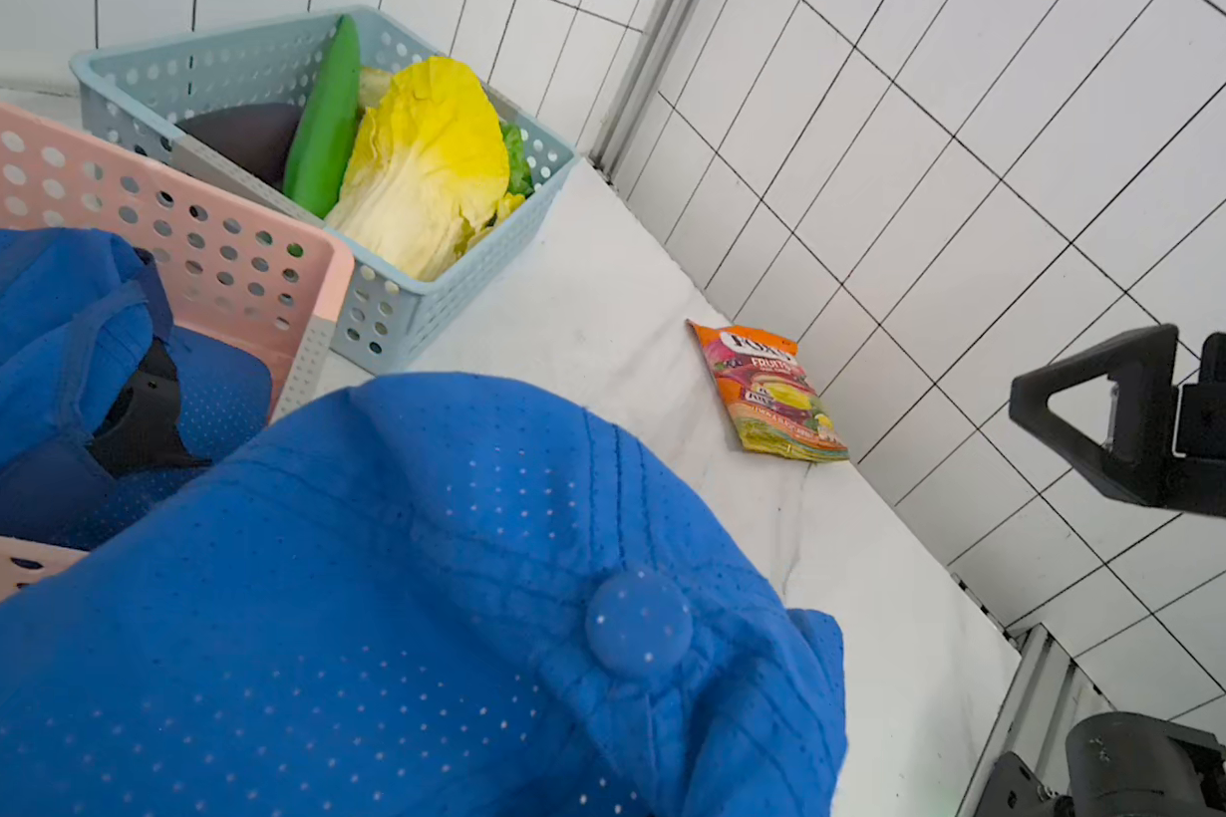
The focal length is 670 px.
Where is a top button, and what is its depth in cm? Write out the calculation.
Position in the image: (640, 624)
Endpoints: (595, 592), (681, 658)
Size in the image = √((681 - 595)² + (658 - 592)²) = 108 px
Actual size ≈ 1.5 cm
Depth = focal length × actual size / size in the image = 670 × 1.5 / 108 = 9.3 cm
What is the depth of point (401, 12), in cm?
57.6
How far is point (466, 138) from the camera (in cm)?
46.0
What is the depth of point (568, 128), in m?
0.79
